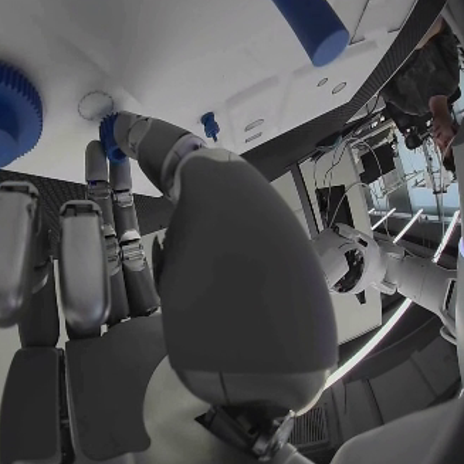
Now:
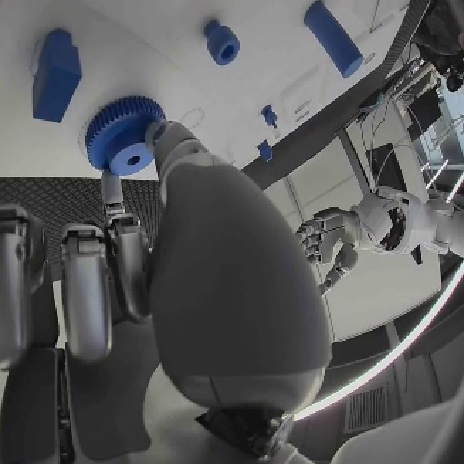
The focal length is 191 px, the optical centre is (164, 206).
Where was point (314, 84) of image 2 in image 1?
[271, 99]
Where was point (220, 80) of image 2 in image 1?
[131, 54]
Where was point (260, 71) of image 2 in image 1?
[195, 57]
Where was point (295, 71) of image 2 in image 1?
[248, 74]
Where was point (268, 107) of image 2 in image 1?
[210, 114]
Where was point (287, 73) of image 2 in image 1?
[236, 73]
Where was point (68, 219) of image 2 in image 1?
out of view
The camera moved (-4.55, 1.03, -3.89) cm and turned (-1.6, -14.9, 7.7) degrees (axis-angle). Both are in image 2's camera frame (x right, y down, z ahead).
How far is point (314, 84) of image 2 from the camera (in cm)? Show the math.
Same point in image 1: (271, 99)
Lens distortion: too large to triangulate
Estimated depth: about 16.7 cm
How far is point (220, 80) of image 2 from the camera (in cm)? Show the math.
Same point in image 1: (131, 54)
Lens distortion: too large to triangulate
Estimated depth: about 12.9 cm
